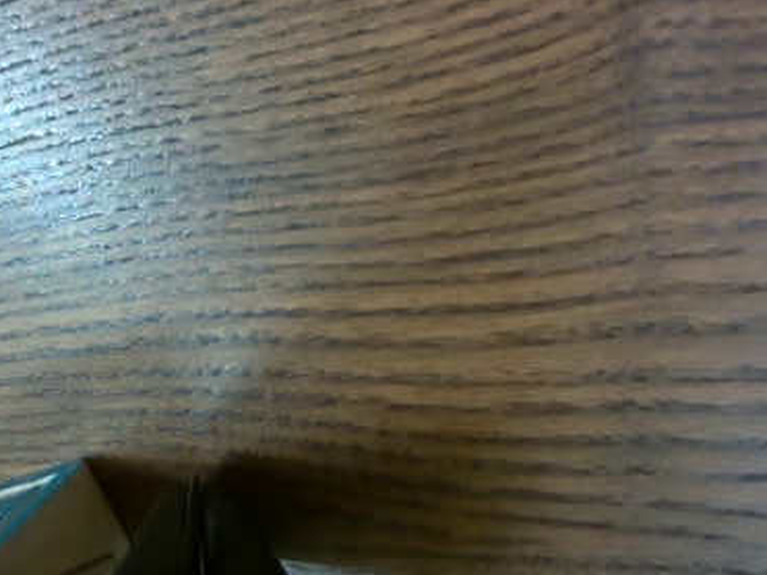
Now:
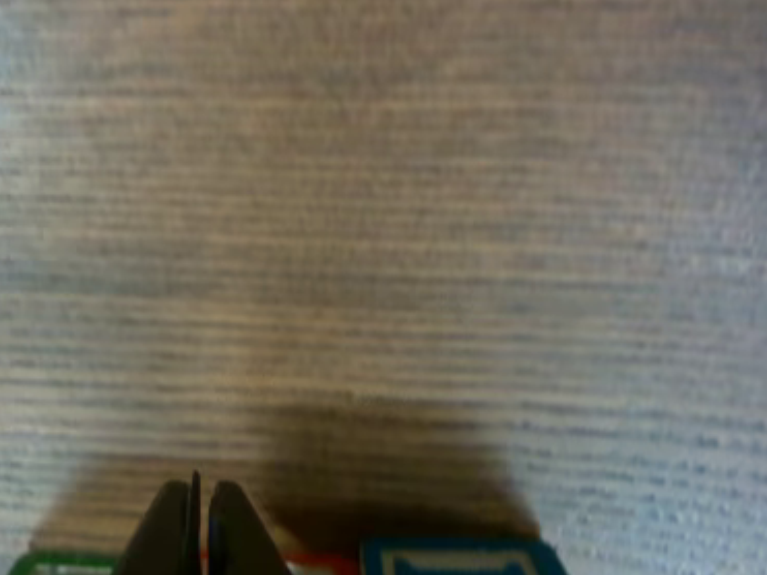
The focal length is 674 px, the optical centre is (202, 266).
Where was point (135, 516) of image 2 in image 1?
out of view
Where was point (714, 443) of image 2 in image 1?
[212, 340]
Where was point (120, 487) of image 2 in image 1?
out of view
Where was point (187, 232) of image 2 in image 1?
out of view
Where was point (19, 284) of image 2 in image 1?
out of view
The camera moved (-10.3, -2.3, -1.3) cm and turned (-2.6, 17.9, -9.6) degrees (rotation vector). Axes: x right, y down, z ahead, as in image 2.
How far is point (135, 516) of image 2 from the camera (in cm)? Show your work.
Same point in image 1: out of view, so can't triangulate
Estimated depth ≈ 11.5 cm
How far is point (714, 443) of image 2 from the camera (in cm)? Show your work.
Same point in image 1: (212, 340)
Lens distortion: small
Without the rotation = (212, 340) rotated by (2.6, -17.9, 9.6) degrees = (-14, 294)
Shift in x = -14 - 714 = -728 px
Pixels from centre = -14 - 202 = -216 px
Depth = (focal length × move right - pixels from centre × move ahead) / shift = (674 × (-10.3) - (-216) × (-1.3)) / (-728) = (-6942.2 - 280.8) / (-728) = -7223 / (-728) = 9.9 cm
